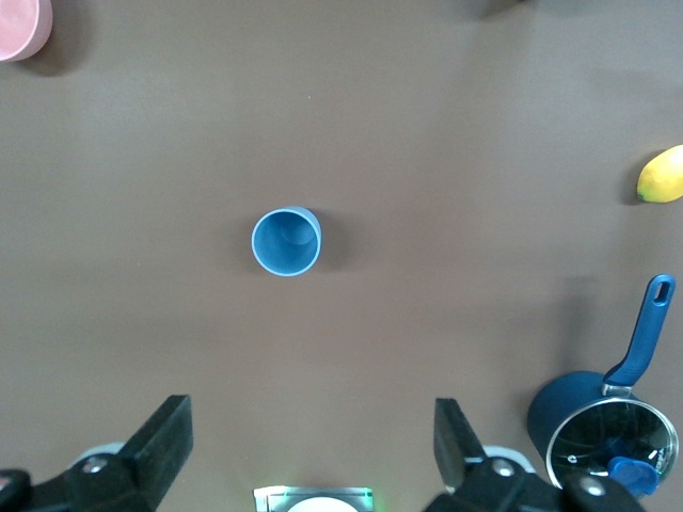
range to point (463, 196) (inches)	22.1
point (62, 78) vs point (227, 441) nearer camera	point (62, 78)
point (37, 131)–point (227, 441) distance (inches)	21.0
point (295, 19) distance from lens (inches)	20.2
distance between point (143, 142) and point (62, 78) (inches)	5.1
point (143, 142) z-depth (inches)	21.9
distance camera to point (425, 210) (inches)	22.3
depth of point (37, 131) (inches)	21.9
